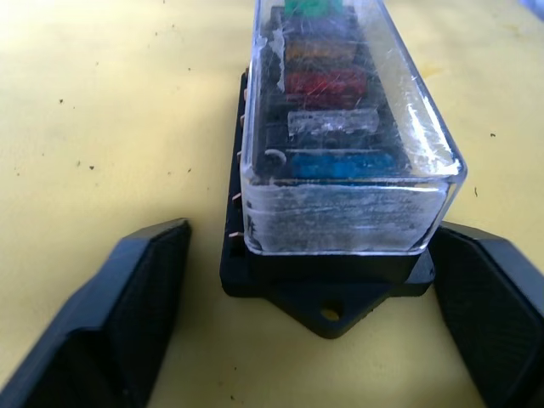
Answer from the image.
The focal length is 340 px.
Report the point-to-point distance between the spot at (x=233, y=306) and the small fuses at (x=326, y=84).
Answer:
0.062 m
is the spot at (x=278, y=71) behind the spot at (x=422, y=194) depth-wise
(Y/N)
Answer:
Y
the depth at the spot at (x=352, y=246)?
Answer:
0.074 m
hey which is further back, the spot at (x=189, y=41) or the spot at (x=233, y=306)
Answer:
the spot at (x=189, y=41)
